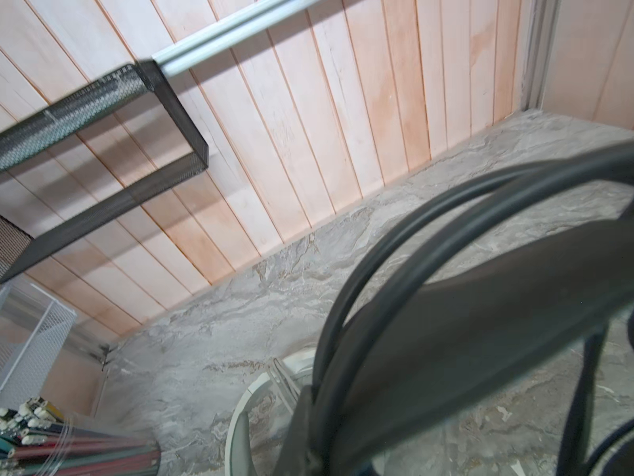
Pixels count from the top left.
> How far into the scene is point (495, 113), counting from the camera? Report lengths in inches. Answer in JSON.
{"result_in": 26.8}
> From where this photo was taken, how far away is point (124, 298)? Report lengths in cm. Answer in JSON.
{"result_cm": 60.1}
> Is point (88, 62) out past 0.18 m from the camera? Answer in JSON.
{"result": true}
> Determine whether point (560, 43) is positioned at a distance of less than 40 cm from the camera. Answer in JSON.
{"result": false}
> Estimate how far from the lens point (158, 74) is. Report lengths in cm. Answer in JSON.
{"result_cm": 38.1}
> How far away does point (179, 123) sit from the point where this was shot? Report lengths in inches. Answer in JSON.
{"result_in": 14.0}
